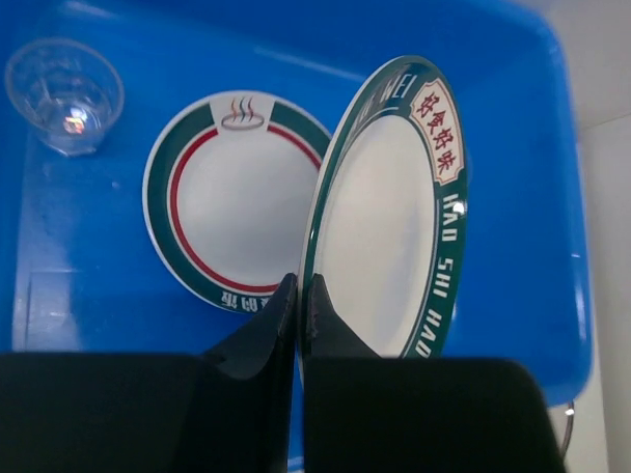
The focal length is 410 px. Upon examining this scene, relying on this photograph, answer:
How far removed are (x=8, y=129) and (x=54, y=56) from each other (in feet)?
0.224

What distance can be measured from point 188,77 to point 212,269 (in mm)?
173

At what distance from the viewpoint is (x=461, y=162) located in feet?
0.849

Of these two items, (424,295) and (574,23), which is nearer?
(424,295)

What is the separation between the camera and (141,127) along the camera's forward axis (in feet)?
1.114

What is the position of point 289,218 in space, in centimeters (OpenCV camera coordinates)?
(-2.5, -1.7, 38.4)

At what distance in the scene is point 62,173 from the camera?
12.14 inches

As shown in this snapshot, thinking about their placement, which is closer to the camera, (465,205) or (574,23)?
(465,205)

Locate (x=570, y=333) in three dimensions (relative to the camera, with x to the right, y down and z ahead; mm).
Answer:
(240, 91, 377)

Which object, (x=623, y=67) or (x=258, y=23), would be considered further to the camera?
(x=623, y=67)

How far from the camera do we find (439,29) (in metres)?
0.388

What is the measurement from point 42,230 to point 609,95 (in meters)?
0.718

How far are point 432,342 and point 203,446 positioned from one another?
25.0 cm

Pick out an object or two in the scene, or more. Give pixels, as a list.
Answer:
- clear cup [64, 92]

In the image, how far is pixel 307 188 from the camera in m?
0.396

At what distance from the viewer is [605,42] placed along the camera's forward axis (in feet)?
1.491

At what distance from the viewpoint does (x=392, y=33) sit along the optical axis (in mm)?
392

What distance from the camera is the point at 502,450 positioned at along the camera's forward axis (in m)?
0.029
